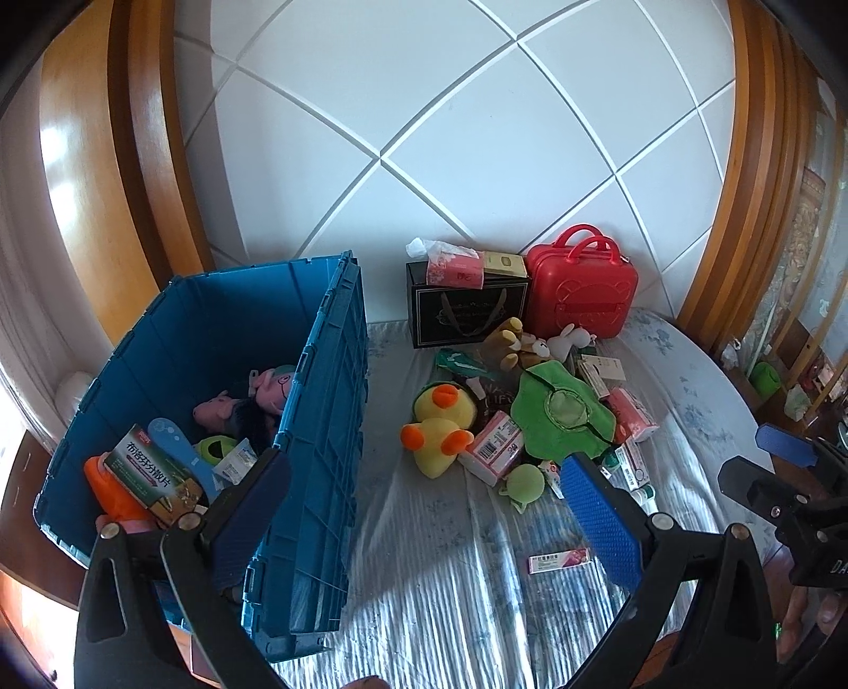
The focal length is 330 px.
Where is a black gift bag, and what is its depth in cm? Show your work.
Position in the image: (467, 313)
Edge pixels: (407, 306), (527, 298)
Size in the image = sqrt((527 - 407)^2 + (306 - 298)^2) = 120 px
Real size: about 28.3 cm
Distance from the camera = focal length * real size / size in the image = 330 * 28.3 / 120 = 77.8 cm
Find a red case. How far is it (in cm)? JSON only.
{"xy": [583, 289], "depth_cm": 68.1}
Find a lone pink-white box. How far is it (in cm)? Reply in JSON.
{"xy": [559, 561], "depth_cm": 41.3}
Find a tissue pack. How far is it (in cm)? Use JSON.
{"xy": [456, 268], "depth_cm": 63.9}
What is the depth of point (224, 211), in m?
0.61
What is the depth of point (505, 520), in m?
0.49
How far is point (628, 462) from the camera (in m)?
0.51
